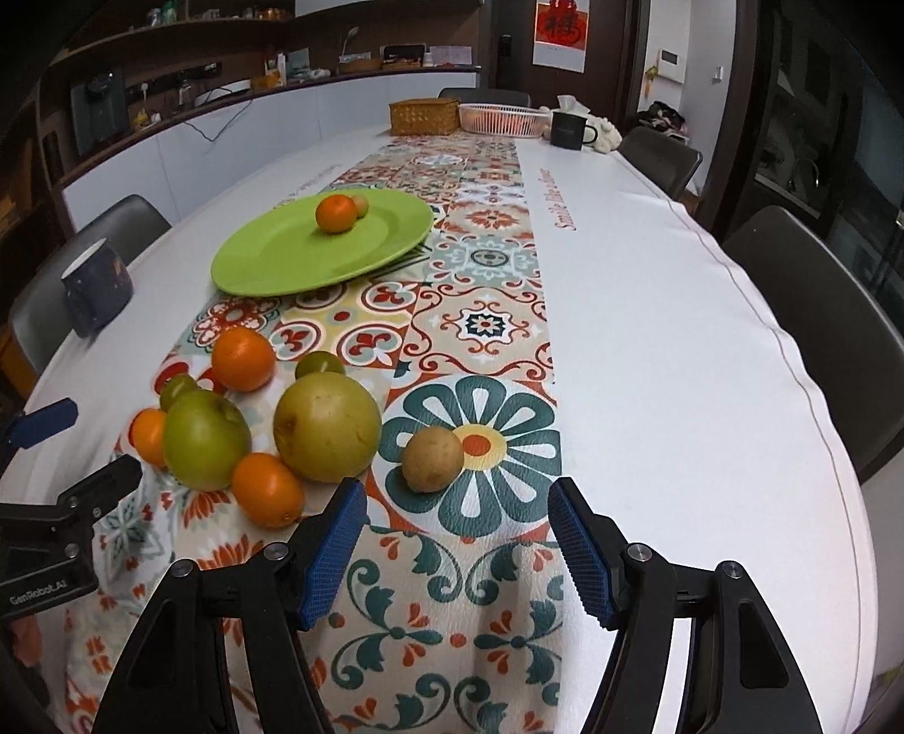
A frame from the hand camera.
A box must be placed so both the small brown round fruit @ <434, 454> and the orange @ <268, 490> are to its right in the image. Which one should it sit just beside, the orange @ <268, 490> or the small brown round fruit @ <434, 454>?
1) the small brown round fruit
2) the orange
2
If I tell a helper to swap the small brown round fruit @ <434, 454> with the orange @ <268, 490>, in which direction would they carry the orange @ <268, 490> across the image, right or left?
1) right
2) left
1
